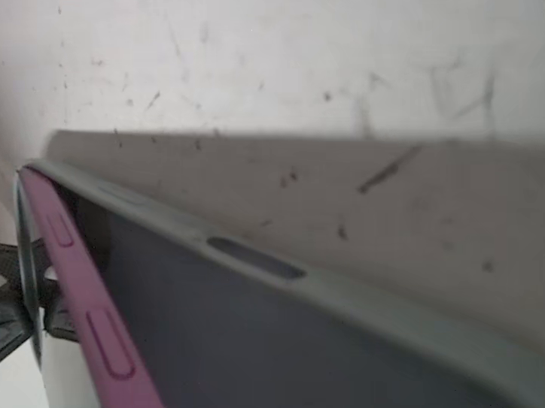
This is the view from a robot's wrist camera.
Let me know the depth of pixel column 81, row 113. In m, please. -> 0.131 m
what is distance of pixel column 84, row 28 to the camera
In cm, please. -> 12.2 cm
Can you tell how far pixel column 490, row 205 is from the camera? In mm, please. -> 73 mm
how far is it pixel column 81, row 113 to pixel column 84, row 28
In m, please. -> 0.021 m
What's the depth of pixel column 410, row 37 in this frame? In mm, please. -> 75 mm
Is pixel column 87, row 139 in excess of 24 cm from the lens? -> no
